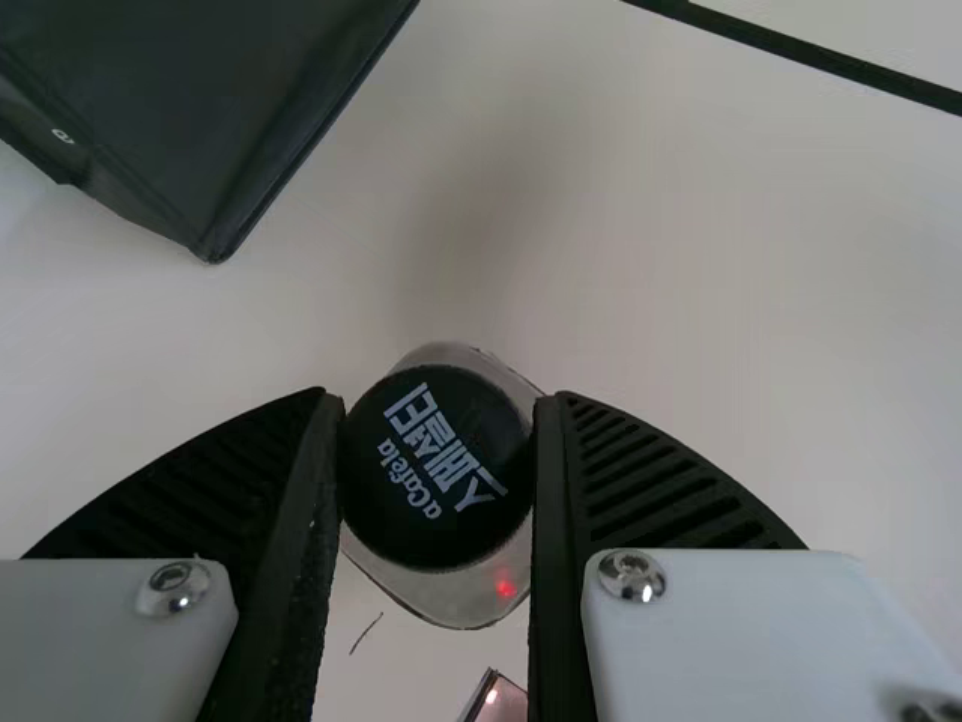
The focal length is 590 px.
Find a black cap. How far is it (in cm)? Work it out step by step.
Pixel: (436, 482)
Endpoints: (435, 366), (435, 569)
Apparent span = 569 - 366 = 203 px
Actual span ≈ 3.9 cm
Depth = focal length · actual span / apparent span = 590 · 3.9 / 203 = 11.3 cm
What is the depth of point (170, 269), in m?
0.334
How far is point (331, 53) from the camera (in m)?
0.344
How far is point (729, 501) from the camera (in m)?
0.088
